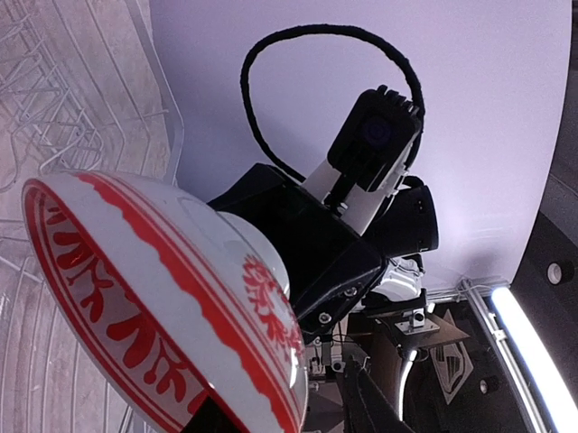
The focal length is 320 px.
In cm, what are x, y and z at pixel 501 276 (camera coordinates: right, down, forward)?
(66.1, 18.5, 83.5)

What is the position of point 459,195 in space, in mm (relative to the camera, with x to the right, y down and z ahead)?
(408, -53, 696)

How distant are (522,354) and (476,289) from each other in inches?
10.79

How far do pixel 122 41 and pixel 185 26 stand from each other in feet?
0.645

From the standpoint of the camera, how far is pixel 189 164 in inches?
25.97

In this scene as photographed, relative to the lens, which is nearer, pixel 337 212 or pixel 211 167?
pixel 337 212

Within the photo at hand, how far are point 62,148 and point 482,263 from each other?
980 mm

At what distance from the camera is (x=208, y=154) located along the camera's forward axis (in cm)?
65.0

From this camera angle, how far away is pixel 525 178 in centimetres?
66.5

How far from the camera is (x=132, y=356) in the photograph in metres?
0.114

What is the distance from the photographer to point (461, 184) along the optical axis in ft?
2.234

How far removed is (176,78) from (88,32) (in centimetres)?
29.2

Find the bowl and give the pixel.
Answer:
(136, 289)

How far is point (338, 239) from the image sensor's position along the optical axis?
0.183 m

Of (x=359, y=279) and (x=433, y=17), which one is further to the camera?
(x=433, y=17)

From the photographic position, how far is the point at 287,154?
0.651 m

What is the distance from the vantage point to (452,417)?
280.0cm

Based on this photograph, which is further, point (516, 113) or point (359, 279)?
point (516, 113)
